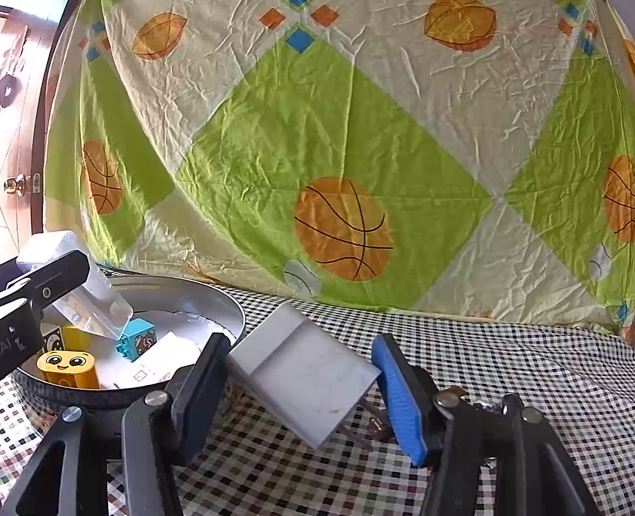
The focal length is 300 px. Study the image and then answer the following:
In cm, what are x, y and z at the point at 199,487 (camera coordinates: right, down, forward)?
(-7.6, 15.4, 14.9)

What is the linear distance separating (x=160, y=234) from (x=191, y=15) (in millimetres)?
449

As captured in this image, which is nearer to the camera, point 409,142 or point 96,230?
point 409,142

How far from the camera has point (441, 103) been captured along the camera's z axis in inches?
15.29

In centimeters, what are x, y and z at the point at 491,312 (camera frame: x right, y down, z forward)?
(30.0, 9.2, 45.5)

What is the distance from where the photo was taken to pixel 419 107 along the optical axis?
1.300ft

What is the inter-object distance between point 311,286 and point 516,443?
1.515ft

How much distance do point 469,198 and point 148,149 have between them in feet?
1.901

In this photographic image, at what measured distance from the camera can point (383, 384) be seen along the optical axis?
0.332 ft

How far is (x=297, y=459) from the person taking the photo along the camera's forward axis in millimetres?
191

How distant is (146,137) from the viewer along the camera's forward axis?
499mm

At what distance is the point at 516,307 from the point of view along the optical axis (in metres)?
0.434

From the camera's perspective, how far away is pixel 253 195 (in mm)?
472

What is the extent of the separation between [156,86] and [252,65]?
0.656 feet

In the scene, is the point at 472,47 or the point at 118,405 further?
the point at 472,47

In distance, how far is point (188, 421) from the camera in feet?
0.220

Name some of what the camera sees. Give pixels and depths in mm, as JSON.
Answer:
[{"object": "checked tablecloth", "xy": [518, 364], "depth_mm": 331}, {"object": "flat grey rectangular case", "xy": [304, 376], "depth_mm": 100}]

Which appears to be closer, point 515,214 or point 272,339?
point 272,339
